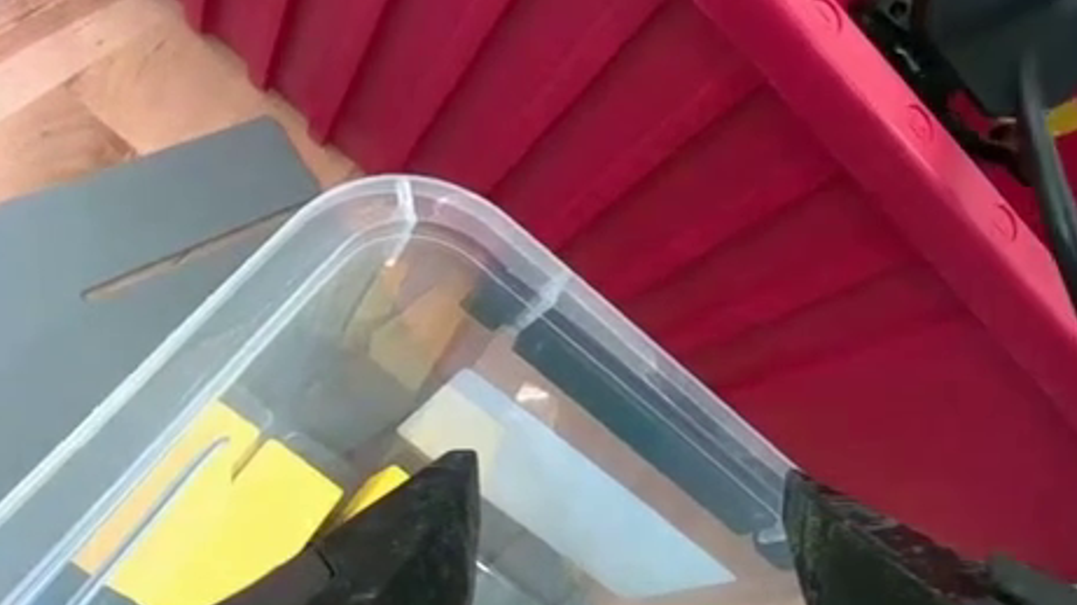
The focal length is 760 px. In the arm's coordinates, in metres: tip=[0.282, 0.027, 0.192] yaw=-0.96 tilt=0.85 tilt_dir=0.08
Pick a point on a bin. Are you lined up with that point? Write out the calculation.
Bin: at (629, 75)
Spot straight below the gripper: (309, 576)
Error right in the picture ≈ 0.038 m
Error up in the picture ≈ 0.125 m
Picture right, in the arm's axes = (cos(yaw), sin(yaw)) = (cos(-0.96), sin(-0.96)) = (0.574, -0.819)
Picture up, in the arm's axes = (-sin(yaw), cos(yaw)) = (0.819, 0.574)
Move = error right · picture right + error up · picture up = 0.038 · (0.574, -0.819) + 0.125 · (0.819, 0.574) = (0.124, 0.041) m
Goal = tip + move = (0.282, 0.027) + (0.124, 0.041) = (0.406, 0.068) m
Length of the move = √(0.124² + 0.041²) = 0.131 m
Lined up (within 0.02 m)? 0.131 ≥ 0.02, so no
